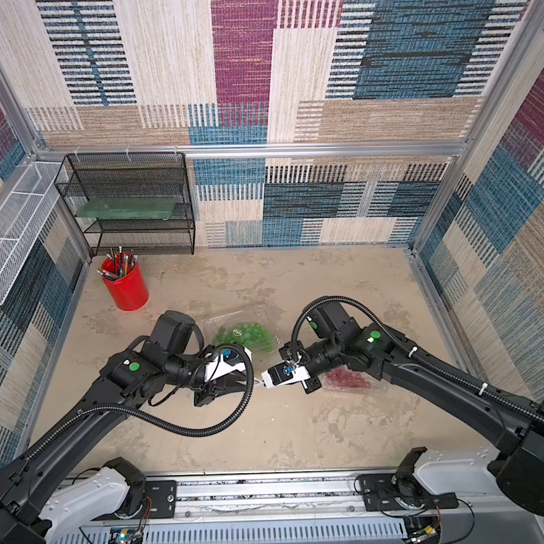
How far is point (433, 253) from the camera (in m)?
1.180
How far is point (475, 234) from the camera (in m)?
0.965
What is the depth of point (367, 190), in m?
1.101
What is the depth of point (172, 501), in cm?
74.4
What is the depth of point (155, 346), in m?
0.575
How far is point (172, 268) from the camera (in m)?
1.184
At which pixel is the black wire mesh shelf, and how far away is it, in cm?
(118, 200), 109.2 cm
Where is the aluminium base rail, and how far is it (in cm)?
(323, 507), 74.1 cm
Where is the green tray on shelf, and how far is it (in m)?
(102, 208), 1.000 m
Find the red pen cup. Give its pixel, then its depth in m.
(123, 277), 0.972 m
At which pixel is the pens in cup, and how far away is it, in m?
(119, 265), 1.011 m
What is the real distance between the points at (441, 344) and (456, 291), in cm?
18.1
